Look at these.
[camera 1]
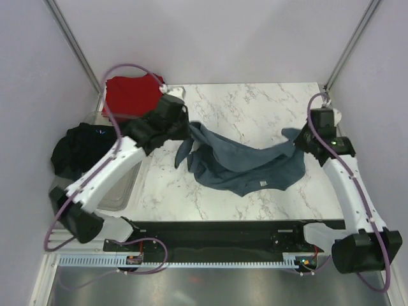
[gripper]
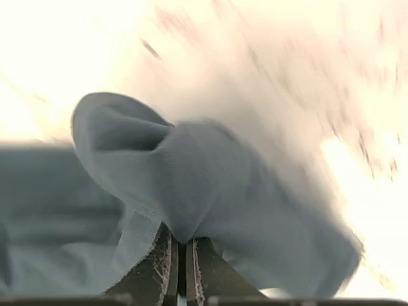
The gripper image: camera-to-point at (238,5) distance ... 31.7 cm
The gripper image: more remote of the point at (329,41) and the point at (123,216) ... the point at (123,216)
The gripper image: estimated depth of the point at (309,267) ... 27.2 cm
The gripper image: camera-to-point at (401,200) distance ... 29.7 cm
